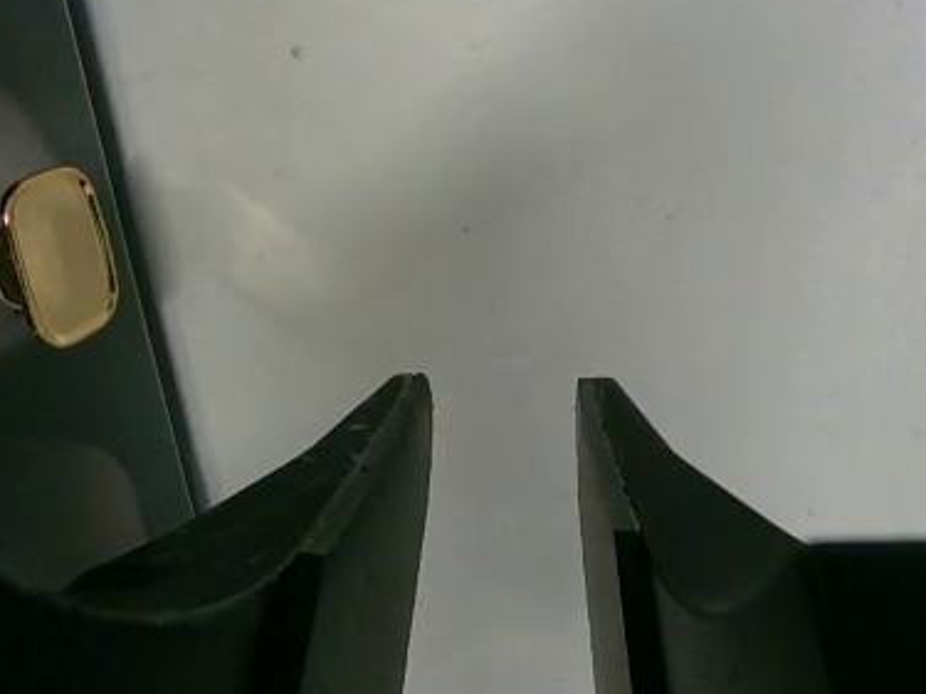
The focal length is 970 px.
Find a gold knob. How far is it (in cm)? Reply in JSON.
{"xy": [50, 255], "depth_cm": 20.7}
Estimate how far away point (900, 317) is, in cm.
21.1
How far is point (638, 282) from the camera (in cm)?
22.5
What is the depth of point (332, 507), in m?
0.093
